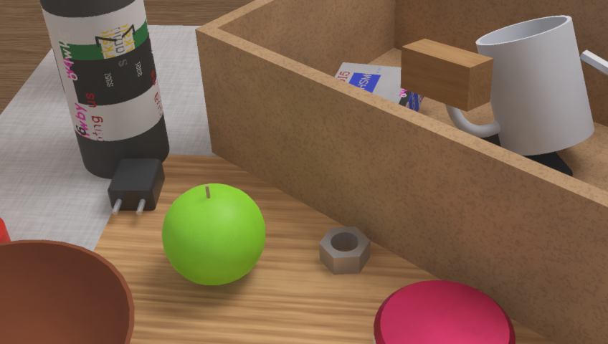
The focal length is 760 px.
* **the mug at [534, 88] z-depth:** 578 mm
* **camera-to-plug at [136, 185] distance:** 602 mm
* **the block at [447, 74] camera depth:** 566 mm
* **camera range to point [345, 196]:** 570 mm
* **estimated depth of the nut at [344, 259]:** 539 mm
